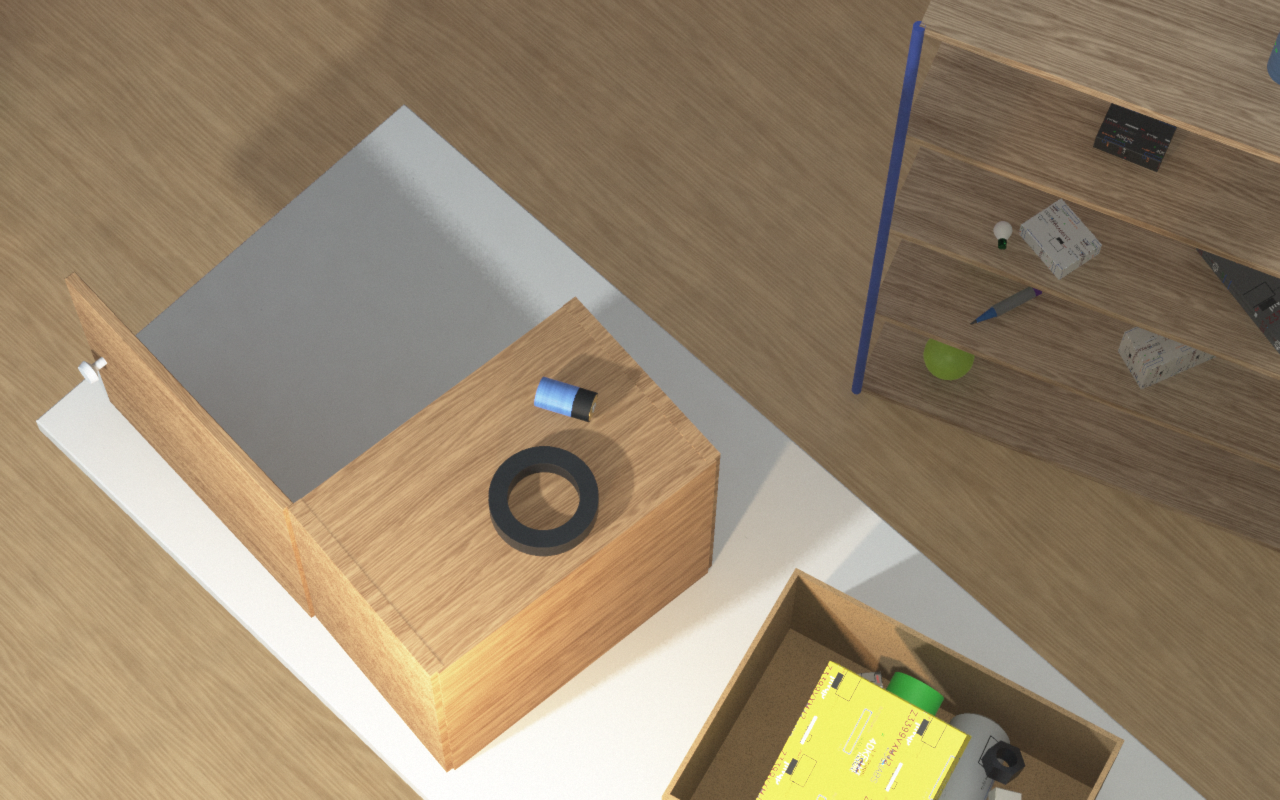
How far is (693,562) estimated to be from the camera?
10.962 feet

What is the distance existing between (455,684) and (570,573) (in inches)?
6.63

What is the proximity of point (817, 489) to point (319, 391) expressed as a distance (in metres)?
0.603

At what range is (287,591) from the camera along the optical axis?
3.391 m

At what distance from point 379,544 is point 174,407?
297 millimetres

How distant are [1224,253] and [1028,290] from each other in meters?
0.560

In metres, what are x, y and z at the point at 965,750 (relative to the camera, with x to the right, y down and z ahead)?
(0.353, 0.380, 3.196)

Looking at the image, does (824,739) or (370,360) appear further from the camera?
(370,360)

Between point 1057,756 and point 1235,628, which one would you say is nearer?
point 1057,756

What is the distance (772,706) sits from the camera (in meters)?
3.341

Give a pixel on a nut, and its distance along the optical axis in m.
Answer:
(999, 769), 3.166 m

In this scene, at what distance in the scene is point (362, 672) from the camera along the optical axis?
3358 mm

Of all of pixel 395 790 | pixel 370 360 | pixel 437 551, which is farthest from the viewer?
pixel 395 790

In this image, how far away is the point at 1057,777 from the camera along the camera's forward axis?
3308mm

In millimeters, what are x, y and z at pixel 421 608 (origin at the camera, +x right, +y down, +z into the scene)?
(-226, 216, 3048)

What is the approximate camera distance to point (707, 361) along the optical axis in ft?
14.931

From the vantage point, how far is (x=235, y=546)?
3.422 m

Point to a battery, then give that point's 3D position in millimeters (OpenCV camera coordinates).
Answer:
(565, 399), at (-79, -1, 3115)

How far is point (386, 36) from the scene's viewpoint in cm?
479.5
